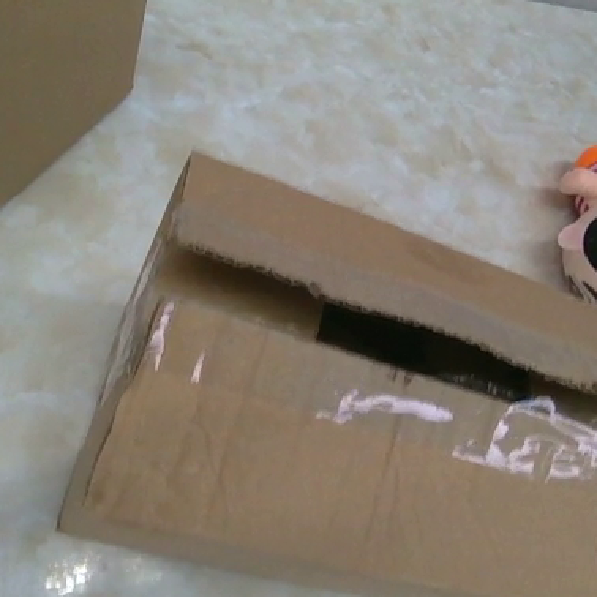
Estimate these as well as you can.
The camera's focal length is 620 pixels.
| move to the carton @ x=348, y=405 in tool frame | 2 centimeters right / 5 centimeters down / 10 centimeters forward |
